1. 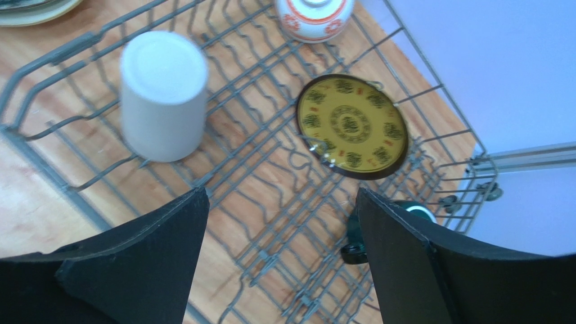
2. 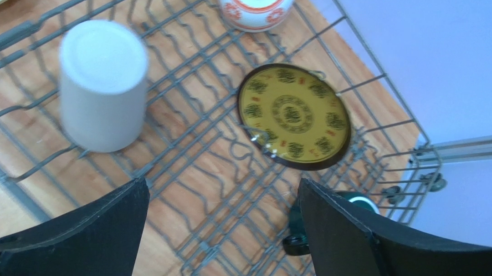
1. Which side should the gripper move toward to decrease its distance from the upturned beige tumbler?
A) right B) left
B)
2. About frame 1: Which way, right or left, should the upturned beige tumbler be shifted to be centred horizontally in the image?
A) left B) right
B)
